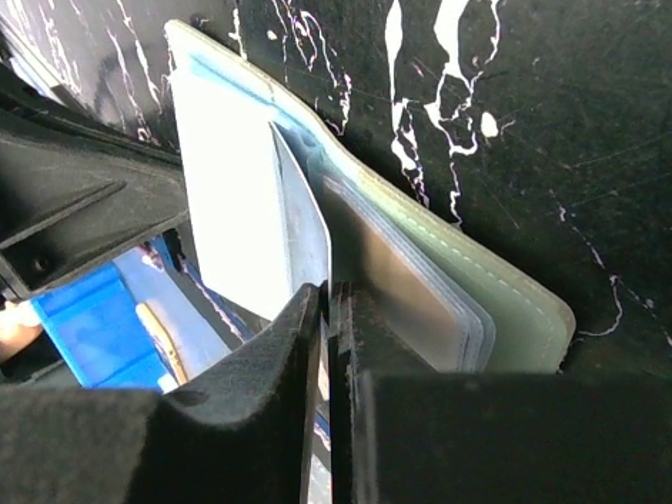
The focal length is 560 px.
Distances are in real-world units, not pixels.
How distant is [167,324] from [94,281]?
0.18 m

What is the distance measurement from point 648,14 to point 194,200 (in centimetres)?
16.1

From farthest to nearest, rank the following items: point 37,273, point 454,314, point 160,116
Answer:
1. point 160,116
2. point 37,273
3. point 454,314

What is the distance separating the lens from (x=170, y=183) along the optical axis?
0.704 feet

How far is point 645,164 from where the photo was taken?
7.9 centimetres

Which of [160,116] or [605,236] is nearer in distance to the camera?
[605,236]

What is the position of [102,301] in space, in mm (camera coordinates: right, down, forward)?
(-320, 68, 784)

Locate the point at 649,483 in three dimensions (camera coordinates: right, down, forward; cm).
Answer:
(1.7, 1.3, 3.1)

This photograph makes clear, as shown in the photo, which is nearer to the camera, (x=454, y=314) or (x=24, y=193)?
(x=454, y=314)

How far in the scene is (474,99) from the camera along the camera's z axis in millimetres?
99

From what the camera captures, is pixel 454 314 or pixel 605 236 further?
pixel 454 314

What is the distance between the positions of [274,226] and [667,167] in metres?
0.12

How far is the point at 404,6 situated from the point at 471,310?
62 mm

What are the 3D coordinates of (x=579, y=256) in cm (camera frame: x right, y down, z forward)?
(4.3, 0.1, 9.7)

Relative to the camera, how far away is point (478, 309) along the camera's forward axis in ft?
0.39

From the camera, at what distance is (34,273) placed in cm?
21.8

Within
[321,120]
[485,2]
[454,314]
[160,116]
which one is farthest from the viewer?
[160,116]

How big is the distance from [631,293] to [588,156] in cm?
2.5

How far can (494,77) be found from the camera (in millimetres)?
93

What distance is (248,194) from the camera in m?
0.18

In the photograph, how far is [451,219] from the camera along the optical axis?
0.401ft

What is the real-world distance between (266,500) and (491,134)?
0.07 m

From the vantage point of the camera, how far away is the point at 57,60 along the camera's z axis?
402 mm
